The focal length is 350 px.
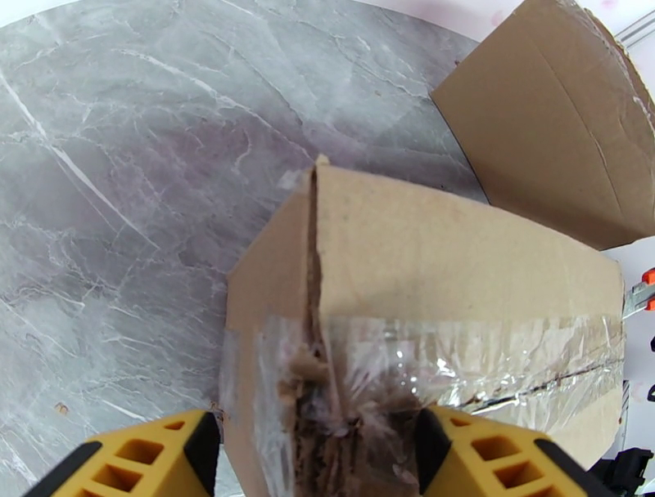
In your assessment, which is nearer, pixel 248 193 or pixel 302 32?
pixel 248 193

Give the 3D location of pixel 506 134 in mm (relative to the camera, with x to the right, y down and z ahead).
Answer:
(188, -122, 292)

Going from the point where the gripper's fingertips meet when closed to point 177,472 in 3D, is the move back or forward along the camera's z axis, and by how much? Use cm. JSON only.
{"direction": "back", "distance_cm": 3.1}

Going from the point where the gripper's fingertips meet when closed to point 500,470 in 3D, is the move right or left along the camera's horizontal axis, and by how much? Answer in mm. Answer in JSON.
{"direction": "right", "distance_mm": 37}

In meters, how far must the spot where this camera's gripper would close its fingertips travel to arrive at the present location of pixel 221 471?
0.164

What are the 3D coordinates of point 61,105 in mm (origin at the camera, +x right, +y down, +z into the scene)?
(-218, -127, 203)

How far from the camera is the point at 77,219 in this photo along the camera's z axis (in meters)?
0.198

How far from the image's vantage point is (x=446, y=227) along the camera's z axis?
4.24 inches

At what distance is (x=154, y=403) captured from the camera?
0.633 ft

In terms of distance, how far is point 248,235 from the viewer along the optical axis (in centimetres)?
24.4

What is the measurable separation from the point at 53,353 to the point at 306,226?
8.20 inches

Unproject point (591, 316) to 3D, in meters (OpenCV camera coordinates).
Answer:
(0.145, 0.032, 0.136)

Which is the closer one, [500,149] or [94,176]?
[94,176]

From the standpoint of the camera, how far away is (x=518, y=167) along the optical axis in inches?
11.65

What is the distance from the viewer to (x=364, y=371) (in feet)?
0.276

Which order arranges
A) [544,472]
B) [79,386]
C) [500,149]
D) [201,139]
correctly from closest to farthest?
[544,472] → [79,386] → [201,139] → [500,149]

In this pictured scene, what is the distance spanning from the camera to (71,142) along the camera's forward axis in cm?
20.3

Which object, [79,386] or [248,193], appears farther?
[248,193]

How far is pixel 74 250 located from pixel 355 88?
291mm

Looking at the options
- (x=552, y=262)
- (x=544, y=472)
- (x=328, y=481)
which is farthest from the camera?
(x=552, y=262)

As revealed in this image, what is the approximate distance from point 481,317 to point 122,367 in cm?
21.0

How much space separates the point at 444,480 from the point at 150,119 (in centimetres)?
28.5

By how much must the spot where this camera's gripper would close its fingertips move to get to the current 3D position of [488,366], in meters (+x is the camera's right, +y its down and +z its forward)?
(0.054, -0.011, 0.010)

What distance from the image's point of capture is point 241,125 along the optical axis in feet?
0.856

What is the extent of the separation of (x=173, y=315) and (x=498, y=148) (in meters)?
0.335

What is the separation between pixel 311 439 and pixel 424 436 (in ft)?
0.104

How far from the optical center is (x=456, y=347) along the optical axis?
0.315 feet
